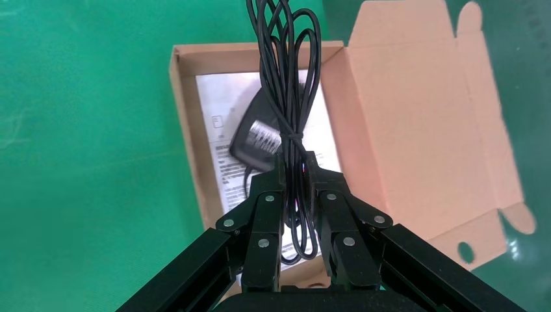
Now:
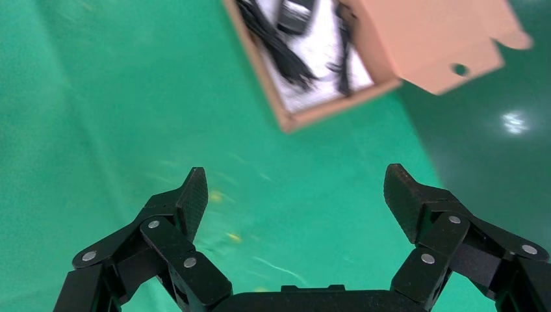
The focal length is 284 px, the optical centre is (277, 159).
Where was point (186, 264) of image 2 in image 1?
on the gripper
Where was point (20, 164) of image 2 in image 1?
out of view
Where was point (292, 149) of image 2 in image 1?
out of view
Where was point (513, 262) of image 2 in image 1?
on the gripper
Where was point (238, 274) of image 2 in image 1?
out of view
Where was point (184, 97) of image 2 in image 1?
[75, 281]
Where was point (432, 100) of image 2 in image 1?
hidden
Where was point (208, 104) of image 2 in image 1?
[119, 292]
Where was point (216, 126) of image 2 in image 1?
out of view
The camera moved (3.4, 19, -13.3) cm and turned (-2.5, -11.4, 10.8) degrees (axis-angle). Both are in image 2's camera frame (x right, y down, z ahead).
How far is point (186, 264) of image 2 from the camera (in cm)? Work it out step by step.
Same point in image 1: it moves with the camera, so can't triangulate
Estimated depth ≈ 8.0 cm
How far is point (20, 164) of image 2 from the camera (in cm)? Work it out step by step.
Same point in image 1: out of view, so can't triangulate
Estimated depth ≈ 32.4 cm
